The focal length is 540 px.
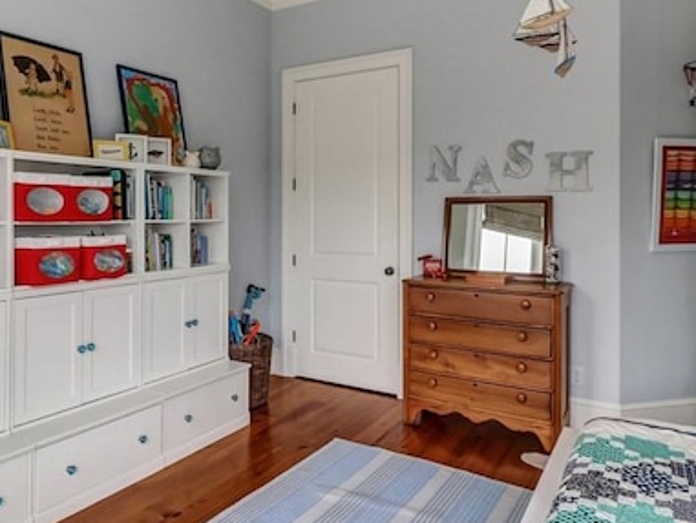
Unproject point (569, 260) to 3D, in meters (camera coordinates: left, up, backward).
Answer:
(-1.26, 0.02, -3.26)

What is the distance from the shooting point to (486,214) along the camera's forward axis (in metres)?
3.39

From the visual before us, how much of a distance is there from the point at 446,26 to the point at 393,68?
42 cm

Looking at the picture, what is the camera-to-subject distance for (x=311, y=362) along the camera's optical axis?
4.11m

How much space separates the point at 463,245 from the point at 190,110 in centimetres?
194

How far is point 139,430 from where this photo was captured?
2518 mm

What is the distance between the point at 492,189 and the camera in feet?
11.2

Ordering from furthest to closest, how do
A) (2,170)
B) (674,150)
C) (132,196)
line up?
(674,150), (132,196), (2,170)

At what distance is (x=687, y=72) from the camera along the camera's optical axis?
313 cm

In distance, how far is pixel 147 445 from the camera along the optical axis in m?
2.57

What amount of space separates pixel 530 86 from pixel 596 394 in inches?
70.6

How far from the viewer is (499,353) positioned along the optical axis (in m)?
3.03

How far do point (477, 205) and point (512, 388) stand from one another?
1088 millimetres

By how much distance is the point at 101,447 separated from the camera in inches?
92.0

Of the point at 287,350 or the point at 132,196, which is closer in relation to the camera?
the point at 132,196

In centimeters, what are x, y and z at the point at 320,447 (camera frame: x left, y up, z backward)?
(16, -97, -298)

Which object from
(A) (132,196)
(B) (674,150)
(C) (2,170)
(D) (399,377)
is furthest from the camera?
(D) (399,377)

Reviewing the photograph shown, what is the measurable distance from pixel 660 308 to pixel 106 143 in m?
3.14

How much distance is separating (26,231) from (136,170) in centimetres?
58

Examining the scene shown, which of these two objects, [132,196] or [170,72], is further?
[170,72]

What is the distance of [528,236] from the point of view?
3.29 m

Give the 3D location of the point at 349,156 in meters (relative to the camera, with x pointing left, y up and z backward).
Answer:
(0.00, 0.75, -3.83)

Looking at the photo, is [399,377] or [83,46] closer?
[83,46]
